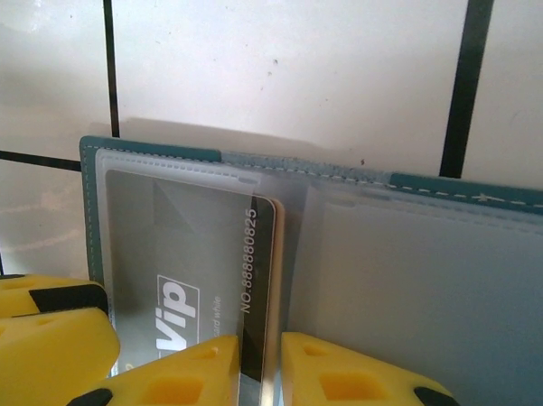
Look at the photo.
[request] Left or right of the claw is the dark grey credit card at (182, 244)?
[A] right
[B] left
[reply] B
